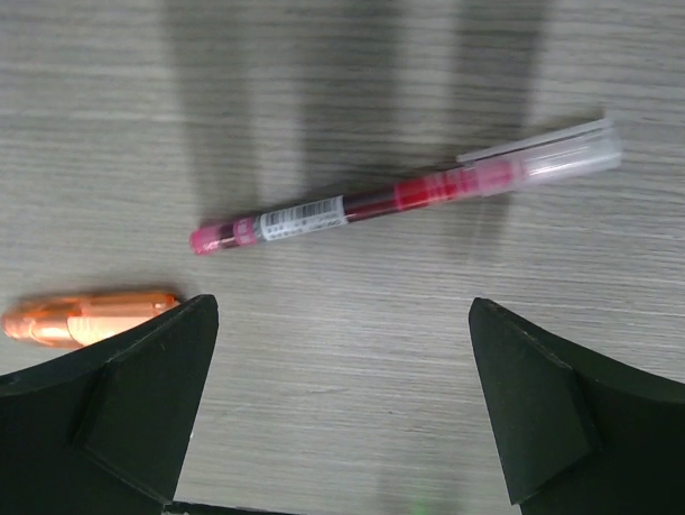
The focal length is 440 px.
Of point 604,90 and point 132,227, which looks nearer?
point 604,90

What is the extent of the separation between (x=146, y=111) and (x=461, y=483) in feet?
0.860

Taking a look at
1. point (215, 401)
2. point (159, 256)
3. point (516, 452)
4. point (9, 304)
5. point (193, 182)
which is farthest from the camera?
point (215, 401)

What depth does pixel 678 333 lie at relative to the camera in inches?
6.89

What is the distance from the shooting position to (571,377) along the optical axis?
0.081 meters

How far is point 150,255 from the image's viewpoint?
0.575 ft

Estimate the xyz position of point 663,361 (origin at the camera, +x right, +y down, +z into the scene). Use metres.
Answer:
(0.139, 0.045, 0.186)

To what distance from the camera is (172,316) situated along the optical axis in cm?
11.9

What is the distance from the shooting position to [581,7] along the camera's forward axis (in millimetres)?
109

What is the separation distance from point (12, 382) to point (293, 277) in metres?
0.108

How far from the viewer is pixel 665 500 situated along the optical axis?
0.201 ft

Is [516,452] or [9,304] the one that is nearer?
[516,452]

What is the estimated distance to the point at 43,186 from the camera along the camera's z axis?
6.29 inches

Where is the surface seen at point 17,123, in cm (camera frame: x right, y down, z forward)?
(-10.8, -4.4, 14.5)

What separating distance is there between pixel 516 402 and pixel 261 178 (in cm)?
10.3

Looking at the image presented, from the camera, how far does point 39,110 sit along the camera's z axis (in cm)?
14.1

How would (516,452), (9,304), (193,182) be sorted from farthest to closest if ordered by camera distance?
(9,304)
(193,182)
(516,452)

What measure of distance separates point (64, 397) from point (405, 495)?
26.3cm

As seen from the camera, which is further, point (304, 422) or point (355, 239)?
point (304, 422)

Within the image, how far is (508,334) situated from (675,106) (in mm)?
82

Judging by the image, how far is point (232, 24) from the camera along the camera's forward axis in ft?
0.394

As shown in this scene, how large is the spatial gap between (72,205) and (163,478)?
0.108 meters

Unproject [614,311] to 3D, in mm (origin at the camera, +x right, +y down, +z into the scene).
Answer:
(108, 21, 171)
